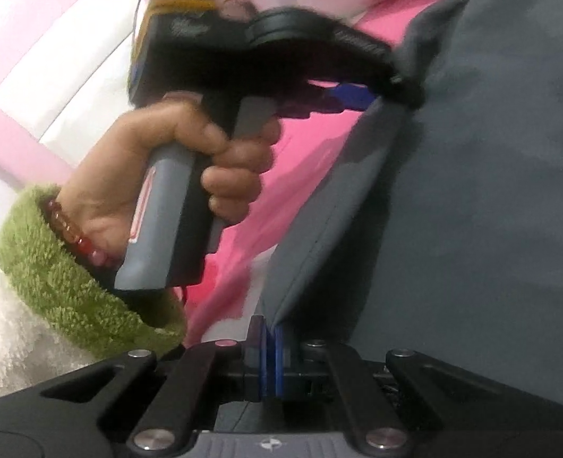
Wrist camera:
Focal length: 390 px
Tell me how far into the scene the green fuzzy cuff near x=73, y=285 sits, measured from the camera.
178 millimeters
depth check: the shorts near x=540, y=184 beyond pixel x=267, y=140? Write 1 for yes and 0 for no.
0
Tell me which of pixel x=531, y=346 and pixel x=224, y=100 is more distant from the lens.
pixel x=224, y=100
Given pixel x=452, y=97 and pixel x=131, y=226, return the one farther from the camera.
pixel x=452, y=97
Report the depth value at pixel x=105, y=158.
182 millimeters
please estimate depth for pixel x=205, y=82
186 millimeters
